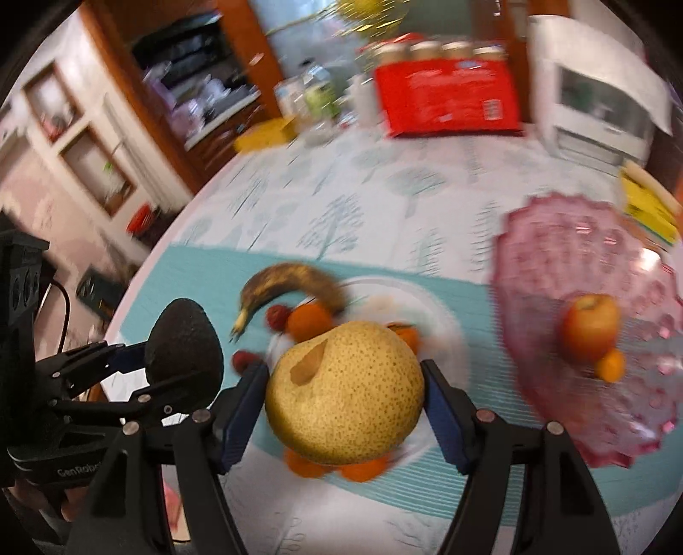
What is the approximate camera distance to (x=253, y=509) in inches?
7.16

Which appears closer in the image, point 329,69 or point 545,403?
point 545,403

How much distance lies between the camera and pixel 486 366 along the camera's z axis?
0.20 metres

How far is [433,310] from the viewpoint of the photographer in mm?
250

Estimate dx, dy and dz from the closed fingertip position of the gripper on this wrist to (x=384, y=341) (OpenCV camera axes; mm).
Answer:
(14, -19, -36)

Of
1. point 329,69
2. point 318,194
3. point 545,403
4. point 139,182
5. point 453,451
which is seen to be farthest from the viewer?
point 139,182

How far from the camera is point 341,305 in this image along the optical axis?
0.27 m

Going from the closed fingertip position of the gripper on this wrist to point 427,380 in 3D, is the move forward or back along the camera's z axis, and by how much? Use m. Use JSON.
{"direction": "back", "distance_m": 0.030}

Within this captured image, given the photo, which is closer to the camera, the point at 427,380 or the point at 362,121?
the point at 427,380

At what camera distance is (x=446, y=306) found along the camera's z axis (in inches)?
9.77

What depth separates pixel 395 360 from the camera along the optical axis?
9.0cm

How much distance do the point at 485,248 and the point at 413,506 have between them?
27.8 centimetres

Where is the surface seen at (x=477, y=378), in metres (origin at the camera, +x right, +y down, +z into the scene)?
(0.120, 0.075, 0.202)

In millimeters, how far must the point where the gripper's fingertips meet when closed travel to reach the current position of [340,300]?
141

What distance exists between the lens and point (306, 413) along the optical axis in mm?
83

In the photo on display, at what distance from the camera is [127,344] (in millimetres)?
364

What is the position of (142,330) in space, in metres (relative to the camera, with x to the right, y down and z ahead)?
(-0.362, 0.066, 0.368)

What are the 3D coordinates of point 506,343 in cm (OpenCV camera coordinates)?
(10.9, 3.3, 14.7)

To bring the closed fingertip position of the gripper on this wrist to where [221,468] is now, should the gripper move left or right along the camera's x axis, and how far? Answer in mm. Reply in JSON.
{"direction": "left", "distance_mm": 37}

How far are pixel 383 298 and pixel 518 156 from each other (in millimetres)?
380

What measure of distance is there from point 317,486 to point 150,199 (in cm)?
166.3

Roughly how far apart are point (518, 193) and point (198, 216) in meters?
0.62

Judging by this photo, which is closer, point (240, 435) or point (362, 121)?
point (240, 435)

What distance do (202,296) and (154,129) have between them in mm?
1180

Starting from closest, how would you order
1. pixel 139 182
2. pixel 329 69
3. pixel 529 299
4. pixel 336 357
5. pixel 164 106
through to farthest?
pixel 336 357, pixel 529 299, pixel 329 69, pixel 164 106, pixel 139 182

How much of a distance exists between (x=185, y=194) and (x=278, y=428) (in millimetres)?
1580

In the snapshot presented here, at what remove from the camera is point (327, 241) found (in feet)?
1.12
